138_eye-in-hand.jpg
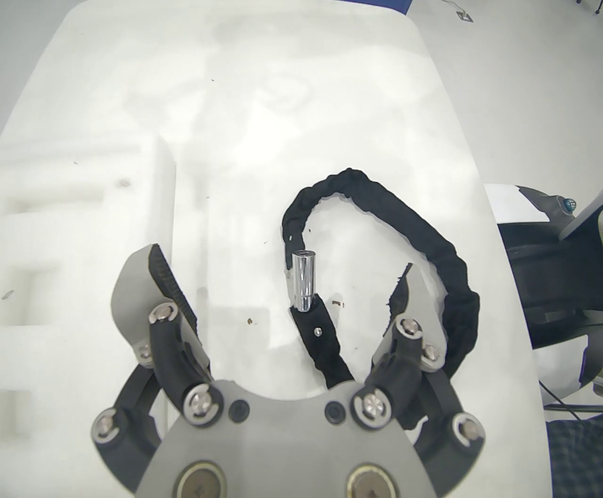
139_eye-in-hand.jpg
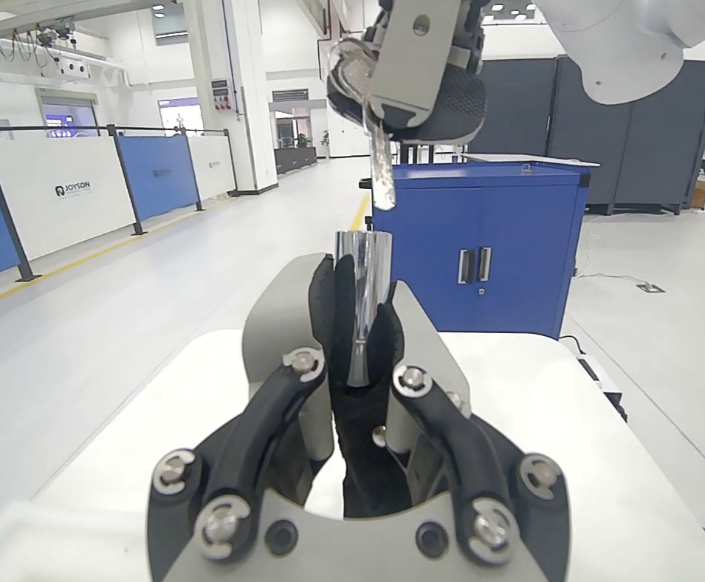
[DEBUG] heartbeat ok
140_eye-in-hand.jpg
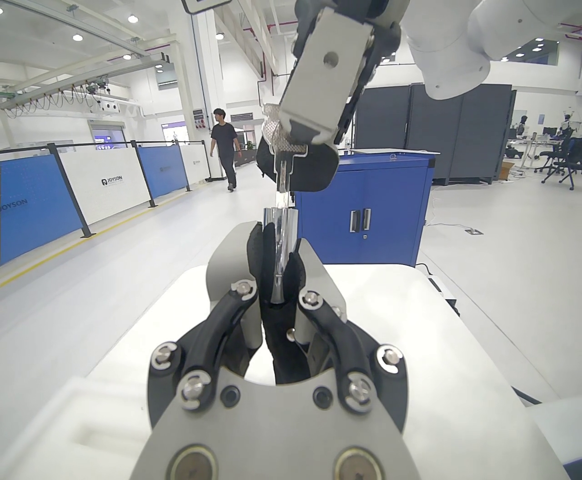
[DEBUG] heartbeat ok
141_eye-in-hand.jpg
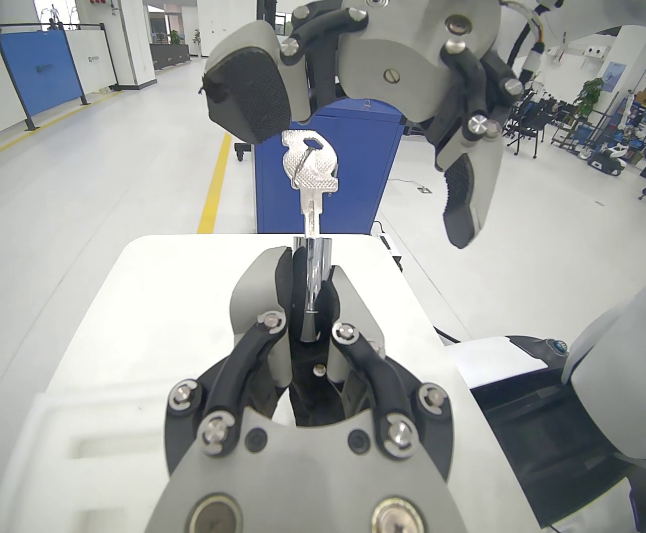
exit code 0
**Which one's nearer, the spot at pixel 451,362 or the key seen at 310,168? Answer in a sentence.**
Between the spot at pixel 451,362 and the key seen at 310,168, the one more in the foreground is the key seen at 310,168.

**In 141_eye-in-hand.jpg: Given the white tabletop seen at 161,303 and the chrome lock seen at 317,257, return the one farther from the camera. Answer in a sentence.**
Comparing the chrome lock seen at 317,257 and the white tabletop seen at 161,303, the more distant object is the white tabletop.

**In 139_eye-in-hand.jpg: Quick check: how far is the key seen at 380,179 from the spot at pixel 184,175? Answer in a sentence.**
Measured point to point, the key seen at 380,179 and the spot at pixel 184,175 are 5539 mm apart.

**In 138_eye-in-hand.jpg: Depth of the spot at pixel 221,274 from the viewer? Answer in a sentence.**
The image puts the spot at pixel 221,274 at a depth of 213 mm.

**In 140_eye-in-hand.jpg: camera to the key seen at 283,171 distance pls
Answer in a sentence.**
Along the camera's viewing axis, the key seen at 283,171 is 113 mm out.

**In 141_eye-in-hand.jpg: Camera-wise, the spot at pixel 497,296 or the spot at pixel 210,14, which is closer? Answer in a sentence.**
Comparing the spot at pixel 497,296 with the spot at pixel 210,14, the nearer to the camera is the spot at pixel 497,296.

